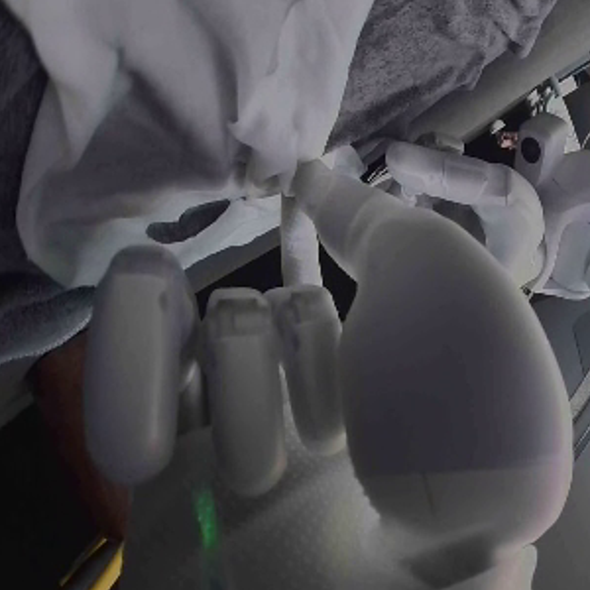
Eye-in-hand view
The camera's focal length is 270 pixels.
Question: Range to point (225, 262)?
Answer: 34.5 centimeters.

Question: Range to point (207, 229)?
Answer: 14.7 centimeters.

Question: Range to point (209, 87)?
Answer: 6.5 centimeters.

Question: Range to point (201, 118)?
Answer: 7.4 centimeters.

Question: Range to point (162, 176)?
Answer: 9.0 centimeters.

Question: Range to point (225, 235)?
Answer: 17.3 centimeters.

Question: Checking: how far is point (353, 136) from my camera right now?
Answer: 14.7 centimeters.

